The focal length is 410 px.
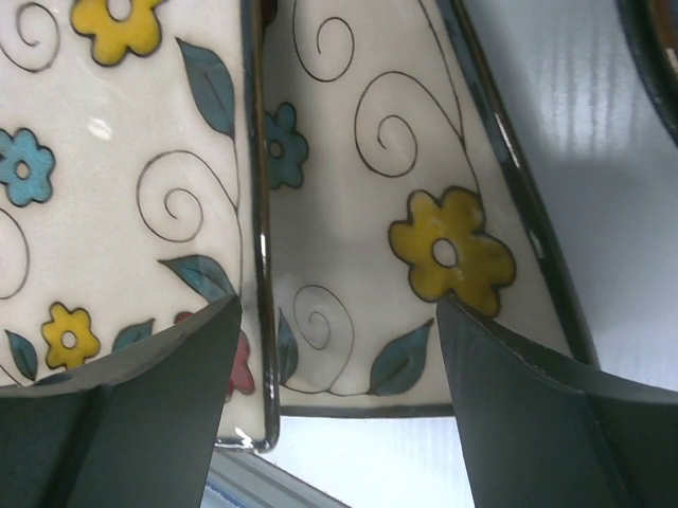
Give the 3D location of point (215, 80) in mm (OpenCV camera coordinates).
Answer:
(-44, -63, 146)

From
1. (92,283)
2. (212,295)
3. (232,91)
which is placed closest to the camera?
(232,91)

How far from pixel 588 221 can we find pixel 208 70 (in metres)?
0.136

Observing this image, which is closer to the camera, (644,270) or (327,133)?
(644,270)

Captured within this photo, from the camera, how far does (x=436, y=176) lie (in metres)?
0.137

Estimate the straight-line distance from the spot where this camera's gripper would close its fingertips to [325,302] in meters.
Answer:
0.041

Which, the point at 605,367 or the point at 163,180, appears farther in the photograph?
the point at 163,180

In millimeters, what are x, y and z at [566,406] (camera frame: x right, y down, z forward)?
(36, 23, 65)

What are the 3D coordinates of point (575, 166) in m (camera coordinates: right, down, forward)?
(0.069, -0.027, 0.119)

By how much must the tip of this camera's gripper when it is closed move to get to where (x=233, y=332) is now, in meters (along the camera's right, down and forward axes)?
(-0.035, 0.008, -0.008)

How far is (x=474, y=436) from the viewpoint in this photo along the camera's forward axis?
4.36 inches

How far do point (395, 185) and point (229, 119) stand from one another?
2.50 inches

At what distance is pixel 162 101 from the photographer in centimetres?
15.9

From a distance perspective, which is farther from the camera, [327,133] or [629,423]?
[327,133]

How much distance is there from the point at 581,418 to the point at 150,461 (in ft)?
0.257

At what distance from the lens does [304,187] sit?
0.177 metres

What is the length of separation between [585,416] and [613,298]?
0.081 metres

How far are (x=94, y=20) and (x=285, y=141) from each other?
0.285ft

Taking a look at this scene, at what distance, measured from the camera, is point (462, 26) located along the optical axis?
0.113 m

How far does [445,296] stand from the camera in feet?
0.471

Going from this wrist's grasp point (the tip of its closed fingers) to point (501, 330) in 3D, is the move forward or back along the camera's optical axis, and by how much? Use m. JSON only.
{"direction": "back", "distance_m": 0.042}

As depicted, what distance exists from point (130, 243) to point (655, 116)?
187 millimetres

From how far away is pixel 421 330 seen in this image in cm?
16.1

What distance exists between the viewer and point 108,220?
0.177 meters

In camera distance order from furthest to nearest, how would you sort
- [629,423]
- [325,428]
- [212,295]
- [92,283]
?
[325,428], [92,283], [212,295], [629,423]

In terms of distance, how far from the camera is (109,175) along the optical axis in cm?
17.3

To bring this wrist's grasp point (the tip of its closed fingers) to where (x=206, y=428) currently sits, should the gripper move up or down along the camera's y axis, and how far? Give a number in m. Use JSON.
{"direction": "down", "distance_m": 0.029}
